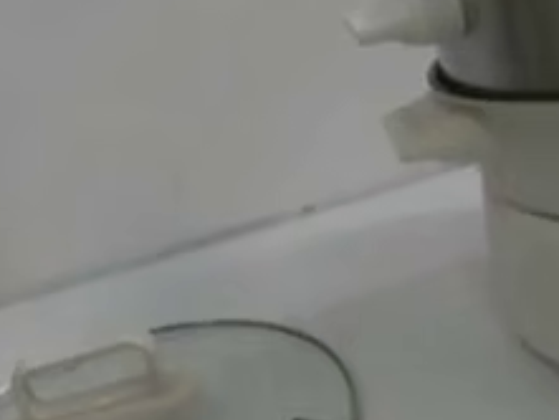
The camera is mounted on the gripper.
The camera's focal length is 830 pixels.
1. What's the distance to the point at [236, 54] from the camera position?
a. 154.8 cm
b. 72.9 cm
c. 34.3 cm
b. 72.9 cm
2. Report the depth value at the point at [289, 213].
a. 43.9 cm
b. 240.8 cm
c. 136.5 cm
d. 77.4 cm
d. 77.4 cm
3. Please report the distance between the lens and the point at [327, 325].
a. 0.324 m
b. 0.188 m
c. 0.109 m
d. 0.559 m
d. 0.559 m
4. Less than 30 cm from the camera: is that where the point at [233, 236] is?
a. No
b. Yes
a. No
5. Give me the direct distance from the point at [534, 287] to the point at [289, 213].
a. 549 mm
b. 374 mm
b. 374 mm
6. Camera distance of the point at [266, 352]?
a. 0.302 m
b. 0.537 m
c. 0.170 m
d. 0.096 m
b. 0.537 m
